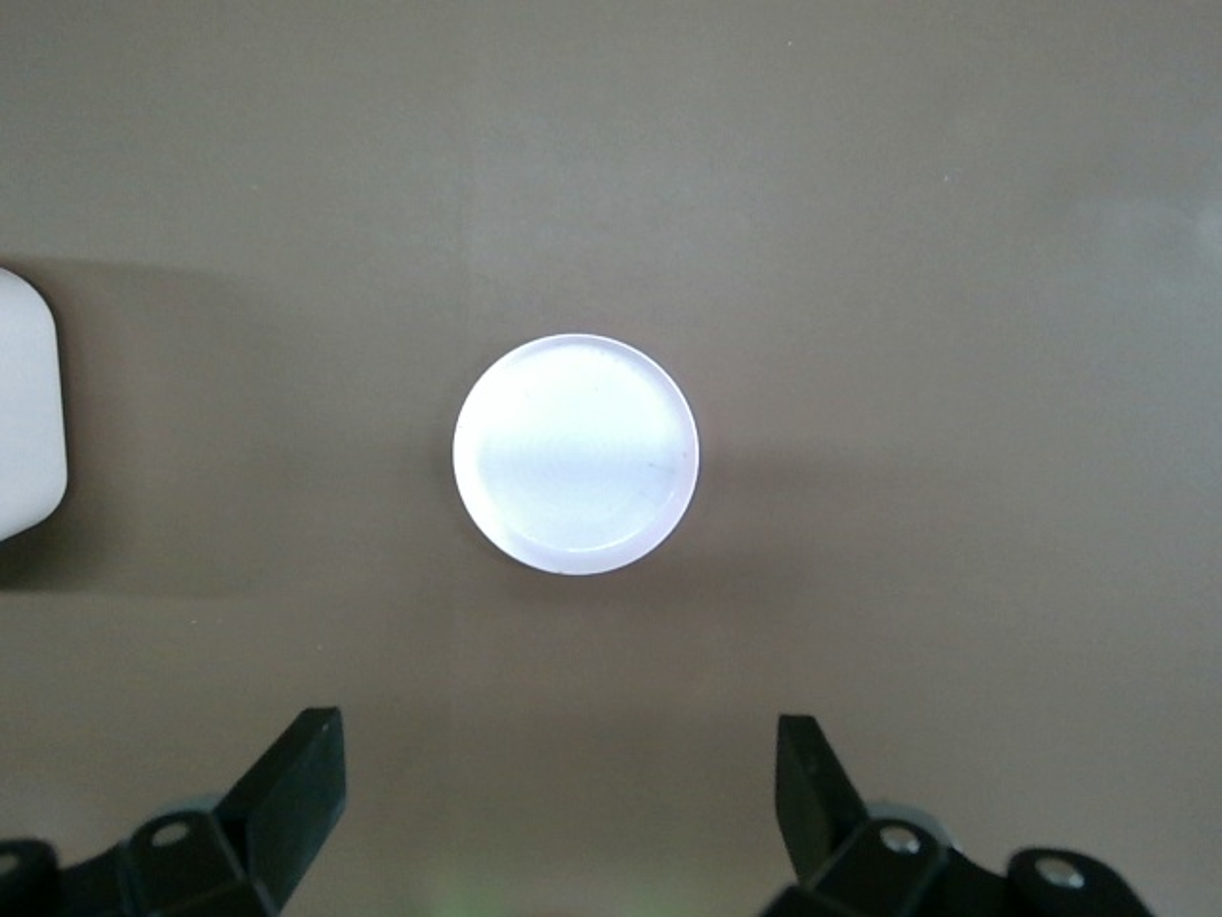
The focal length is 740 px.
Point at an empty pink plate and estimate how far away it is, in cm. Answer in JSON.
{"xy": [575, 453], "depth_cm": 57.2}
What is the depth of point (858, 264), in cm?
55.3
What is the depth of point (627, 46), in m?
0.522
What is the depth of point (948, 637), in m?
0.611
